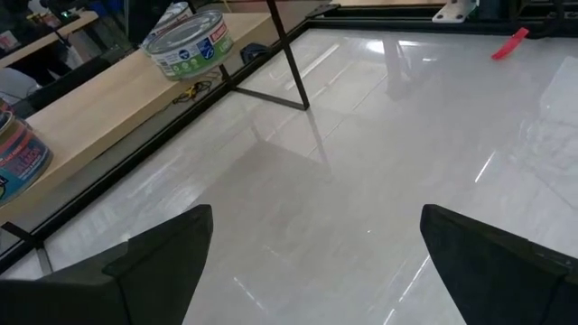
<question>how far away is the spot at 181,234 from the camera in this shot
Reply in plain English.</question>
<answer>It's 83 mm away.</answer>
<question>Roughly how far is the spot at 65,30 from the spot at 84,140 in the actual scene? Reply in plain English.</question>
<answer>Around 2997 mm.</answer>
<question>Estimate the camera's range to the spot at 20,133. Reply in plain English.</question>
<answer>Close to 242 mm.</answer>
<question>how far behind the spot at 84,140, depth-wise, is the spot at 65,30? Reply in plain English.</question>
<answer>Around 2179 mm deeper.</answer>
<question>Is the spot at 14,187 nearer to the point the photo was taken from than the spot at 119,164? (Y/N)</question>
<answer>Y</answer>
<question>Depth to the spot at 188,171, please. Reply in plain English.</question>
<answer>Maybe 442 mm.</answer>
